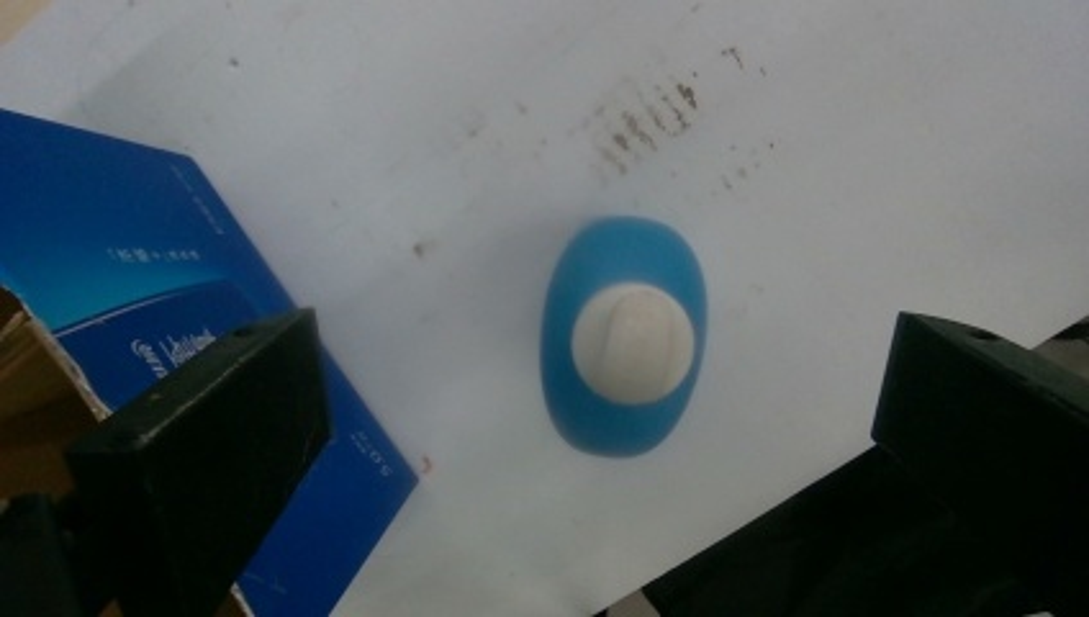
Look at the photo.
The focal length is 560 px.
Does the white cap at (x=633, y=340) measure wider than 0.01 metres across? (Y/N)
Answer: Y
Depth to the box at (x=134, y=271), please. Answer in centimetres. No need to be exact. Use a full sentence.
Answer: The range from the camera to the box at (x=134, y=271) is 24 centimetres.
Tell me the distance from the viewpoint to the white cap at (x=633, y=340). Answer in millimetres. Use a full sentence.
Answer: The white cap at (x=633, y=340) sits 141 millimetres from the camera.
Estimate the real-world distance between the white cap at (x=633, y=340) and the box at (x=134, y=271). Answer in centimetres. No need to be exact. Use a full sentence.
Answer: Going straight from the white cap at (x=633, y=340) to the box at (x=134, y=271) covers 22 centimetres.
